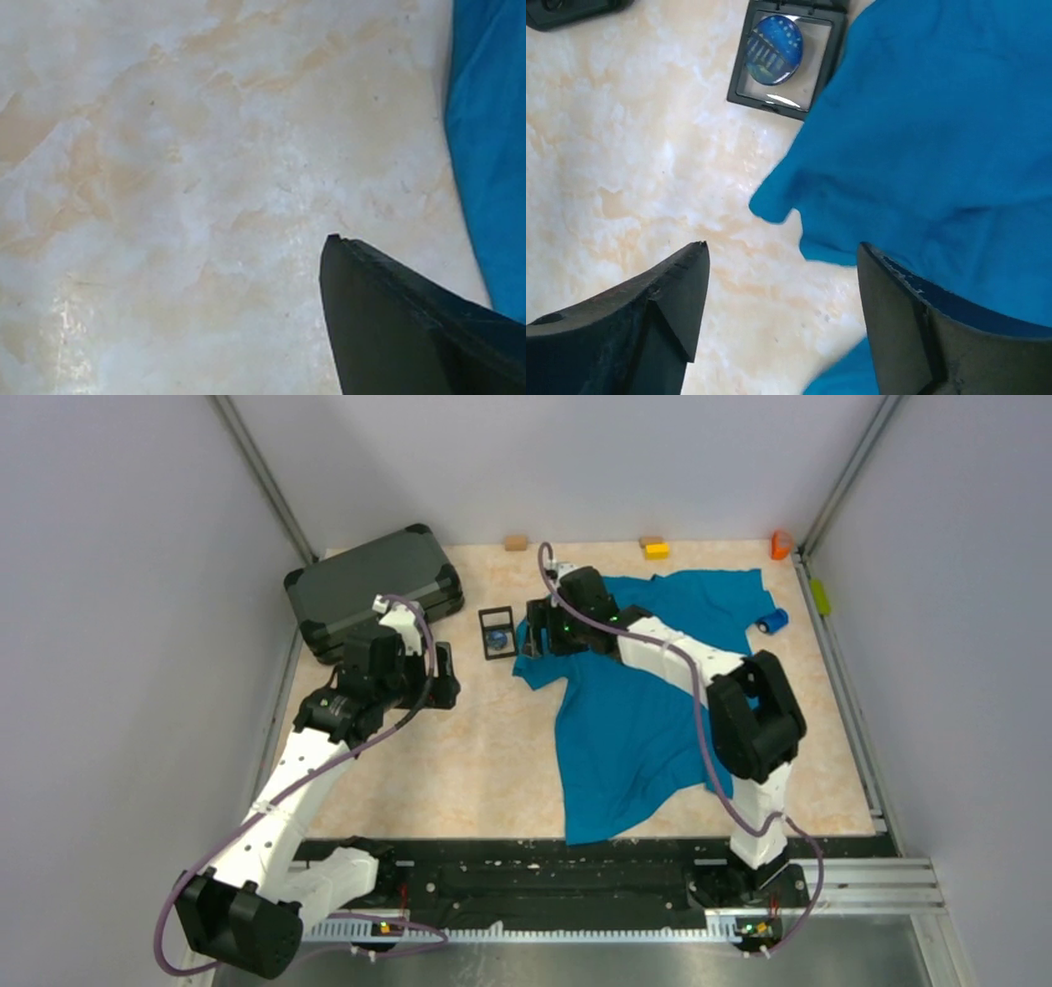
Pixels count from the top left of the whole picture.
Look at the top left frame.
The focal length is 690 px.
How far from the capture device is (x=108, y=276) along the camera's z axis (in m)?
0.326

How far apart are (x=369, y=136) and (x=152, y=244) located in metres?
0.126

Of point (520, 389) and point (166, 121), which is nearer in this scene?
point (520, 389)

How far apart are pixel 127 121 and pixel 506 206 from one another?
0.209 metres

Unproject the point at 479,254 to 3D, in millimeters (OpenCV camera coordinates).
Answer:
(111, 30, 392)

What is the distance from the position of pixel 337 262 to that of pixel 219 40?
0.219 m

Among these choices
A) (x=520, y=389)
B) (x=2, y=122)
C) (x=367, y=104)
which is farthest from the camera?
(x=367, y=104)

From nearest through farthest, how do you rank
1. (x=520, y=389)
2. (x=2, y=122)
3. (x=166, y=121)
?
(x=520, y=389)
(x=2, y=122)
(x=166, y=121)

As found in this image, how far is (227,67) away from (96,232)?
0.104 m

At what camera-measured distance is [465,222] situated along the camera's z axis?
39.0 cm

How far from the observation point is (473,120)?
38.6 centimetres

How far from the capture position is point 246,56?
344 mm

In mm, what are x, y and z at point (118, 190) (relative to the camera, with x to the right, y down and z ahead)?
(-71, -3, 326)

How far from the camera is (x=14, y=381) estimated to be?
12.34 inches

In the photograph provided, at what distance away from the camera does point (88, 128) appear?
0.319 meters

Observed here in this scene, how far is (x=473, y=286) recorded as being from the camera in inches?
15.52

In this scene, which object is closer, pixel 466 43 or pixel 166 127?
pixel 166 127

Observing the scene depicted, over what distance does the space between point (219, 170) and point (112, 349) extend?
0.102m

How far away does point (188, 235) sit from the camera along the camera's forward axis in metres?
0.339

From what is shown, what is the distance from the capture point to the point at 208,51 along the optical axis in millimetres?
338

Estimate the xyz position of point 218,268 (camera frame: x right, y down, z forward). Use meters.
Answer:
(-0.024, 0.035, 0.345)

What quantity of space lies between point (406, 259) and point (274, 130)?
3.87 inches

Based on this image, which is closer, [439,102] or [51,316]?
[51,316]
